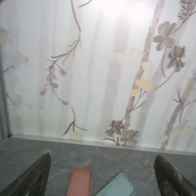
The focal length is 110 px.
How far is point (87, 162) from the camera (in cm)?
45.2
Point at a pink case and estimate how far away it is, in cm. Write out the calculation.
Location: (81, 181)
Edge pixels: (69, 181), (91, 182)
Span in pixels = √((91 - 69)² + (182 - 181)²) = 22 px
True span ≈ 7.6 cm
Distance = focal length × true span / span in pixels = 110 × 7.6 / 22 = 38.0 cm
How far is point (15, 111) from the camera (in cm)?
48.1
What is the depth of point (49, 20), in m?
0.373
